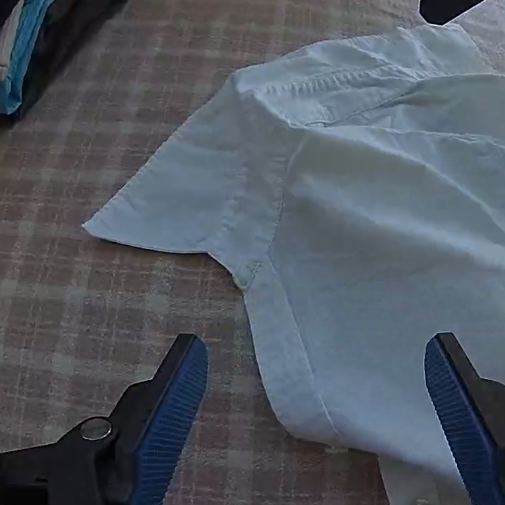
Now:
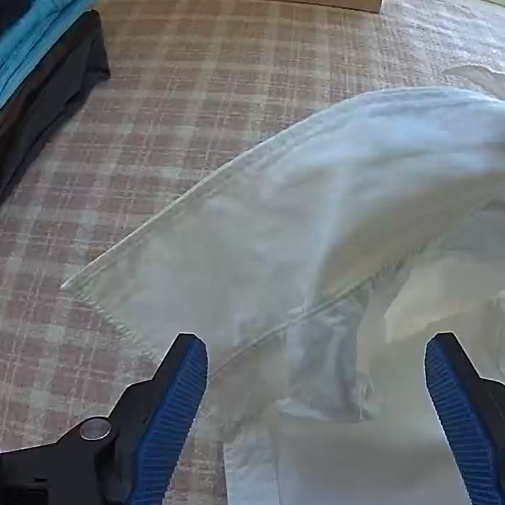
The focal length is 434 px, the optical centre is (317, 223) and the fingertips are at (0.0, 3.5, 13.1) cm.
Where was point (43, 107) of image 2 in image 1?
[90, 5]
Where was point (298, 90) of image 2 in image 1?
out of view
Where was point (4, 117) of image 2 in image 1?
[59, 6]
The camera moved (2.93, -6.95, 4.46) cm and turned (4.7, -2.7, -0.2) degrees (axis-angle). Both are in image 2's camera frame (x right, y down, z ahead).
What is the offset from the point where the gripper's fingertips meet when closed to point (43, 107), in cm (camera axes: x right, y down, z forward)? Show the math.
Same point in image 1: (90, 5)
Lens distortion: large, but it mostly cancels out here
Without the rotation = (90, 5) rotated by (-4.7, 2.7, 0.2) degrees = (124, 51)
Parallax in x = 124 - 43 = 81 px
Pixels from centre = 124 - 317 = -193 px
Depth = (focal length * move right - pixels from centre * move ahead) / parallax = (434 * 2.93 - (-193) * 4.46) / 81 = (1271.62 - (-860.78)) / 81 = 2132.4 / 81 = 26.3 cm
Right of the camera ≈ -20.0 cm
Down from the camera ≈ -8.4 cm
From the fingertips = (right, down, depth) - fingertips = (-20.0, -8.4, 26.3) - (0.0, 3.5, 13.1) = (-20.0, -11.9, 13.2) cm
If I closed now, would that point be between the fingertips? no
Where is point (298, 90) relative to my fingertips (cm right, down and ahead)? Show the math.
Same point in image 1: out of view, so can't triangulate
Depth ≈ 33.0 cm
Right of the camera ≈ -1.5 cm
Down from the camera ≈ -10.5 cm
From the fingertips = (right, down, depth) - fingertips = (-1.5, -10.5, 33.0) - (0.0, 3.5, 13.1) = (-1.5, -14.0, 19.9) cm
If I closed now, would that point be between the fingertips? no
